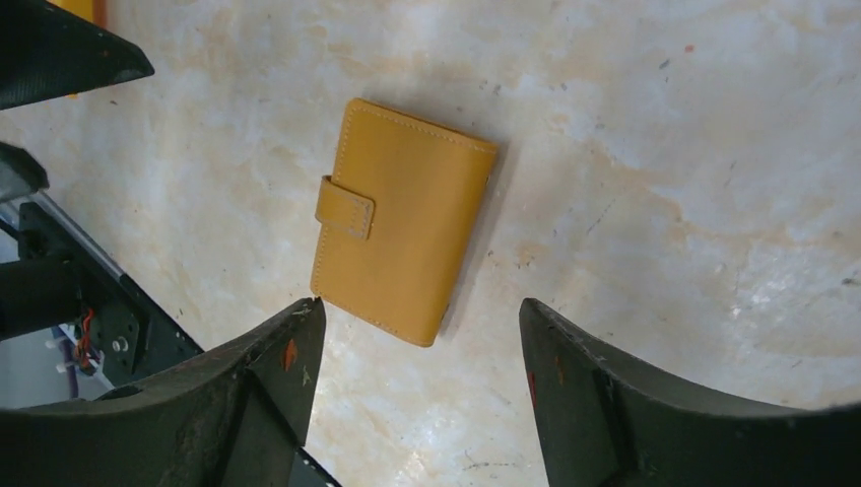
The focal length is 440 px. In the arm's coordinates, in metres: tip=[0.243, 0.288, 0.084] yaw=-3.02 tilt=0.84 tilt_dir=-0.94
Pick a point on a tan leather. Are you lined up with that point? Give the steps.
Tan leather: pixel (399, 202)
Going straight down, the gripper lands at: (490, 269)
Error right in the image ~ -0.037 m
Error up in the image ~ 0.032 m
Image right, in the arm's axes = (cos(yaw), sin(yaw)) = (cos(-3.02), sin(-3.02)) = (-0.993, -0.121)
Image up, in the arm's axes = (-sin(yaw), cos(yaw)) = (0.121, -0.993)
Move = error right * image right + error up * image up = -0.037 * (-0.993, -0.121) + 0.032 * (0.121, -0.993) = (0.041, -0.027) m
Target = tip + move = (0.243, 0.288) + (0.041, -0.027) = (0.284, 0.261) m
Distance to move = sqrt(0.041**2 + (-0.027)**2) = 0.049 m
Lined up (within 0.02 m)? 0.049 >= 0.02, so no
